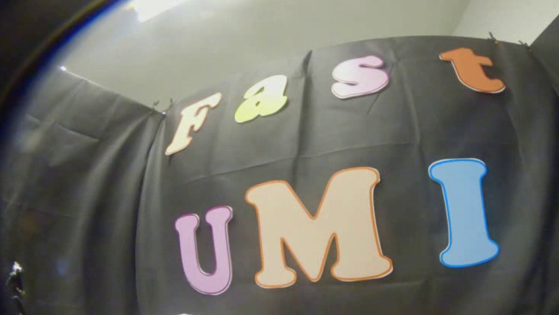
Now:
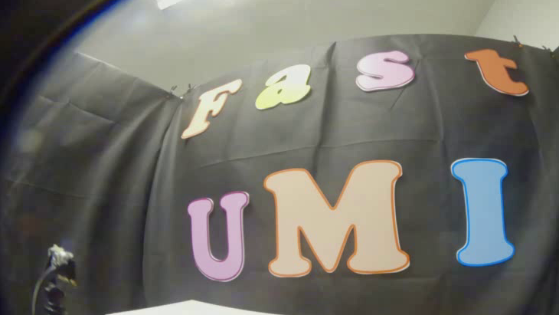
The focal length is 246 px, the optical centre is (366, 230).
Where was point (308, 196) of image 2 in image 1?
[288, 207]
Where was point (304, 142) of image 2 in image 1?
[283, 153]
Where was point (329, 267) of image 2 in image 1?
[314, 276]
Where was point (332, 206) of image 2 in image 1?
[313, 216]
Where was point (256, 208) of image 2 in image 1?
[240, 221]
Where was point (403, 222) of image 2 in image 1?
[384, 227]
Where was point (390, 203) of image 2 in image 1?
[370, 209]
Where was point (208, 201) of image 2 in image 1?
[194, 217]
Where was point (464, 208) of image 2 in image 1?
[444, 210]
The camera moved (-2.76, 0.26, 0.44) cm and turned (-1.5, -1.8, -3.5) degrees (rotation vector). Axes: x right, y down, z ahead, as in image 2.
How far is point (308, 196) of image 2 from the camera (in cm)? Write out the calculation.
Match in image 1: (288, 207)
Lens distortion: too large to triangulate
Depth by eye ≈ 61.0 cm
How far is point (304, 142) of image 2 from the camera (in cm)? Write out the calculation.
Match in image 1: (283, 153)
Lens distortion: too large to triangulate
Depth by eye ≈ 64.2 cm
